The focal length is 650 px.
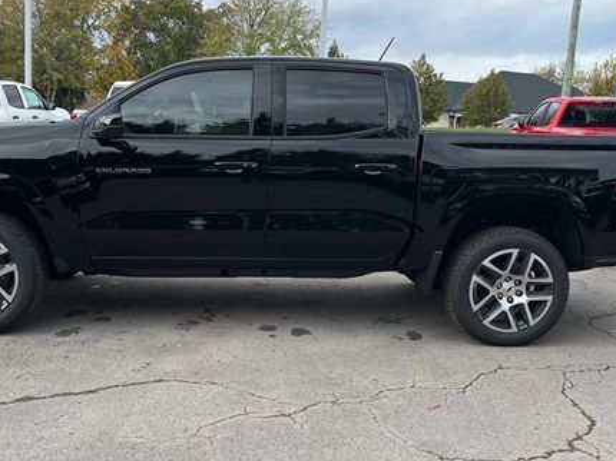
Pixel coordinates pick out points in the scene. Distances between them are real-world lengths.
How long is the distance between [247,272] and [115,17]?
32.5 metres

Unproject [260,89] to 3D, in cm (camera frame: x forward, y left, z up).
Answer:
(446, 33, 96)

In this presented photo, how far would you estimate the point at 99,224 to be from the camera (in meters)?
4.39

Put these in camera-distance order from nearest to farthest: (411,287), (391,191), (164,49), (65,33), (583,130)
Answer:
(391,191), (411,287), (583,130), (65,33), (164,49)

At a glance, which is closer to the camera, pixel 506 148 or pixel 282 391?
pixel 282 391

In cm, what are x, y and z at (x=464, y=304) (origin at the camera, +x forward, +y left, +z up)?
(454, -108, -51)

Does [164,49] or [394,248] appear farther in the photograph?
[164,49]

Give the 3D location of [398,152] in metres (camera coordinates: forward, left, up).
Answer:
(4.43, -0.61, 0.53)

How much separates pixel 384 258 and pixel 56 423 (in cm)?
239

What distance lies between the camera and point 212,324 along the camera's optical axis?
485cm

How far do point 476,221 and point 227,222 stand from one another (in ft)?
5.86

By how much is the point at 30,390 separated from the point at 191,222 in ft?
4.81

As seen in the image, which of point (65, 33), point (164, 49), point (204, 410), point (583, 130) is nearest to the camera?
point (204, 410)

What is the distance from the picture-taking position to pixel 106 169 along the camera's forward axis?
14.2ft

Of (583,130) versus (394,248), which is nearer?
(394,248)

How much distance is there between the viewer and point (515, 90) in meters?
71.9

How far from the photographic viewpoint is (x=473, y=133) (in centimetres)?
450

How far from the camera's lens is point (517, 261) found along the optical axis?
4.56 metres

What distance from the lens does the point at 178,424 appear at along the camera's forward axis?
128 inches

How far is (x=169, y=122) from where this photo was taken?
14.4ft

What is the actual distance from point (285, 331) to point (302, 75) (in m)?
1.83

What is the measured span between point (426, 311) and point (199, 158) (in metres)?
2.36

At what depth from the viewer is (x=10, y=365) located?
3.92 m
